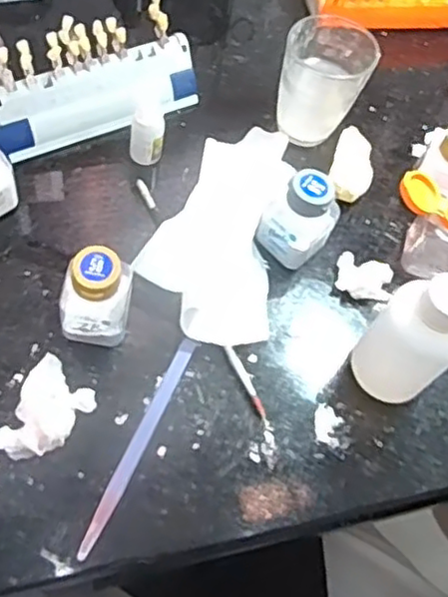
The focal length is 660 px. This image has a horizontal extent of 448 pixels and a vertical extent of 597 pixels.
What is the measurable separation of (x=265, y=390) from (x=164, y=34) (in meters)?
0.28

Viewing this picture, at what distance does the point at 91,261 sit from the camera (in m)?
0.39

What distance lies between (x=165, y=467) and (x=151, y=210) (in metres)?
0.18

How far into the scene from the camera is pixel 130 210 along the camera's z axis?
49.1cm

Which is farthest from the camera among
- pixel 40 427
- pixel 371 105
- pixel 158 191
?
pixel 371 105

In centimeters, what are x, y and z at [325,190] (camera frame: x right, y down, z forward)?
(6.6, -7.3, 43.9)

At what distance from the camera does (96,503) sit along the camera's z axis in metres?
0.40

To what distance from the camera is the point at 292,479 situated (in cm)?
43.0

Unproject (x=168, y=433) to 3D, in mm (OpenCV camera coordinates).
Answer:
(-36, 78, 429)

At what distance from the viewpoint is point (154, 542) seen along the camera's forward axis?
0.41 metres

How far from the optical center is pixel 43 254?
46.6 cm

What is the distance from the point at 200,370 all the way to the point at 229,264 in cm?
7.7

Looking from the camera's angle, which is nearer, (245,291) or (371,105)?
(245,291)

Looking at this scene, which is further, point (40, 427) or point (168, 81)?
point (168, 81)

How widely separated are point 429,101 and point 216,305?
286 millimetres

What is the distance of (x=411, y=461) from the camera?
44.9 centimetres

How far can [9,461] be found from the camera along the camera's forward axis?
0.41 meters

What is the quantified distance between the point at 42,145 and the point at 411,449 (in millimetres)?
331

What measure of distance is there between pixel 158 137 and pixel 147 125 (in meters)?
0.01

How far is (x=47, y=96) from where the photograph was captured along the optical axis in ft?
1.58

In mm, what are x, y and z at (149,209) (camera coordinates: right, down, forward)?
(-56, -68, 492)

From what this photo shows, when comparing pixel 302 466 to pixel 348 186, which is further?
pixel 348 186

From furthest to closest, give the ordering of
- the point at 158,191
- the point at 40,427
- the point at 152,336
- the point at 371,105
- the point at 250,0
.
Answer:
the point at 250,0 > the point at 371,105 > the point at 158,191 > the point at 152,336 > the point at 40,427
